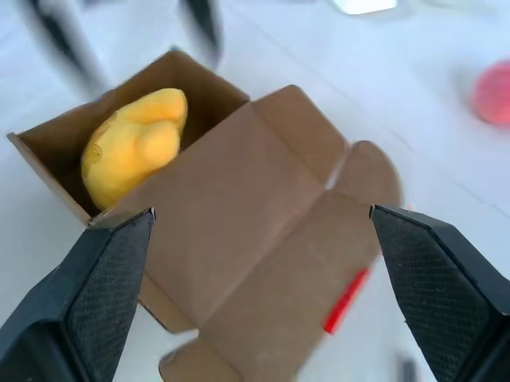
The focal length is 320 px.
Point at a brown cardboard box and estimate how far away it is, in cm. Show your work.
Pixel: (257, 248)
Opposite edges: (147, 69), (320, 338)
Apparent size = √((320 − 147)² + (338 − 69)²) = 320 px
Real size ≈ 23.9 cm
Depth = focal length × real size / apparent size = 320 × 23.9 / 320 = 23.9 cm
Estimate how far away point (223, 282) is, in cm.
21.6
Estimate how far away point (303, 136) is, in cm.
25.9
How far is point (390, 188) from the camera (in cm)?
26.8
